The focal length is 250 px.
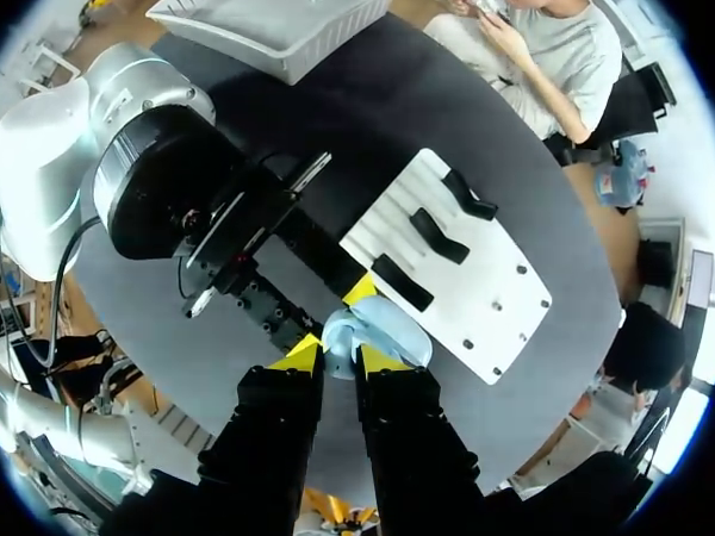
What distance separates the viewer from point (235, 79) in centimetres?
22.8

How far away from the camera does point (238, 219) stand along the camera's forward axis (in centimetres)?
12.2

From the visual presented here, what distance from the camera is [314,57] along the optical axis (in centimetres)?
21.7

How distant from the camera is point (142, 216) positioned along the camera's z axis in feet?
0.22

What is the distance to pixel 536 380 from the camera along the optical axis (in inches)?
12.87

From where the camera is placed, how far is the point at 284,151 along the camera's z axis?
0.25 m

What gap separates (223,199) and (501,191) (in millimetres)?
317

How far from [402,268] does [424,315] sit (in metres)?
0.06

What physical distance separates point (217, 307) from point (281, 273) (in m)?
0.09

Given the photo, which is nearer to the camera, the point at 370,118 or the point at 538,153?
the point at 370,118

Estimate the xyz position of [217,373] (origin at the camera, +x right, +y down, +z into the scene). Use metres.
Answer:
(-0.176, 0.137, 0.266)

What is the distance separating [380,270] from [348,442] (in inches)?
9.97

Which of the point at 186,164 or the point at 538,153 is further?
the point at 538,153

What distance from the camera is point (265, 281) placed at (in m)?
0.14

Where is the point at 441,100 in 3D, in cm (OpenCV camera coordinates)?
(11.2, -21.6, 26.3)

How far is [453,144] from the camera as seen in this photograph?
0.887 feet

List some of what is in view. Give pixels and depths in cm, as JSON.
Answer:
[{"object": "white stand plate", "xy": [482, 301], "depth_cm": 28.6}]

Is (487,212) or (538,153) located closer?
(487,212)
